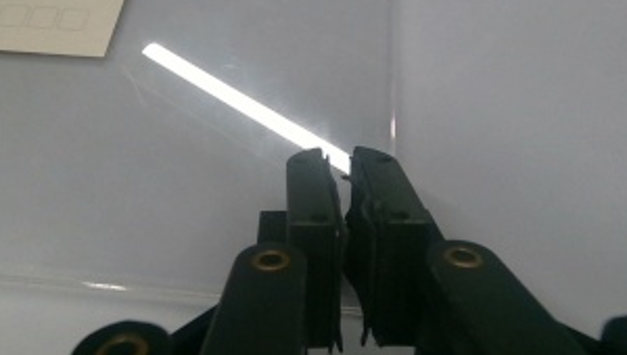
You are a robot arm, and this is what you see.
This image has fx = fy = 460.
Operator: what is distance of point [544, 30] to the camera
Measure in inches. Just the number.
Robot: 6
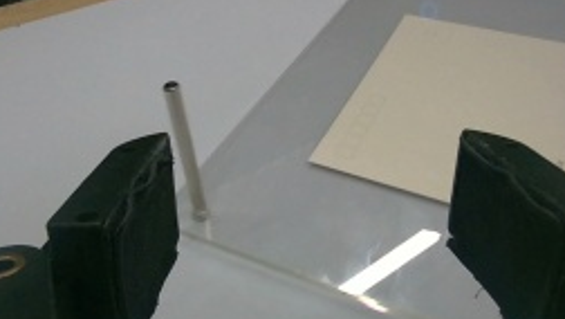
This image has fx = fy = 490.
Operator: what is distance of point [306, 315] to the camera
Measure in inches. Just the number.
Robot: 7
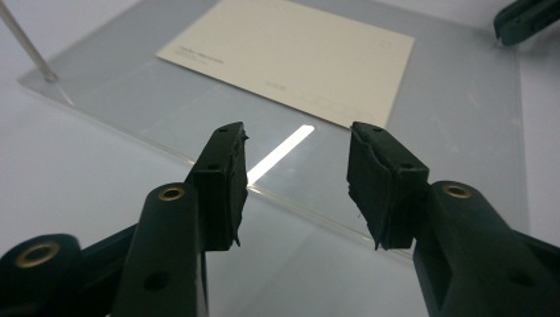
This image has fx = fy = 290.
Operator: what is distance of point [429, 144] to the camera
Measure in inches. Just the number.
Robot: 8
